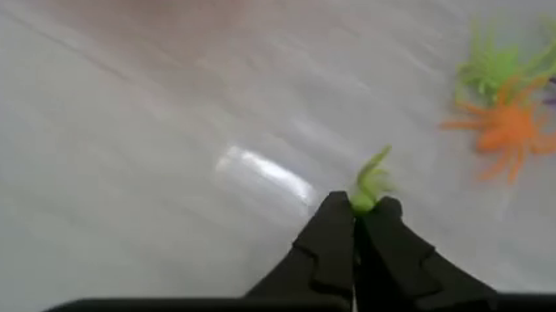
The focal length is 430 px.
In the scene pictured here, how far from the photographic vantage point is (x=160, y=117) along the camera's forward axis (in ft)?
0.425

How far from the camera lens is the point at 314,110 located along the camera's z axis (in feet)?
0.422

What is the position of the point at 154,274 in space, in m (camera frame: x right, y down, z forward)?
(-0.033, 0.032, 0.118)

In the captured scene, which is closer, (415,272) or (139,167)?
(415,272)

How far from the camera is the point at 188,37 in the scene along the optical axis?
13.6 centimetres

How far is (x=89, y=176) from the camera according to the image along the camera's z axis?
0.126m

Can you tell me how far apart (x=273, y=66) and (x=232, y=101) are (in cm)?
1.7

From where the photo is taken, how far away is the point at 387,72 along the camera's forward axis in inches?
5.15

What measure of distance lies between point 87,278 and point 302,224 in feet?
0.194

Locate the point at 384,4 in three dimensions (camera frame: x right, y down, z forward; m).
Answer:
(0.036, -0.051, 0.137)

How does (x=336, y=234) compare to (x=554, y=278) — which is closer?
(x=336, y=234)

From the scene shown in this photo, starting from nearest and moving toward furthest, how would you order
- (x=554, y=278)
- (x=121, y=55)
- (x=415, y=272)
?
(x=415, y=272)
(x=554, y=278)
(x=121, y=55)

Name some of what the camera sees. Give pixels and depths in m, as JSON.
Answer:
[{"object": "light green trinket", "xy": [373, 180], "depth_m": 0.122}]

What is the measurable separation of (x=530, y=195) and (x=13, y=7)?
17.0 cm

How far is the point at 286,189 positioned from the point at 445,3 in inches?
3.24

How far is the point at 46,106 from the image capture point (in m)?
0.132

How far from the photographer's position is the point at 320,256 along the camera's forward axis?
71 mm

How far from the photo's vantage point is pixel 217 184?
0.406 ft
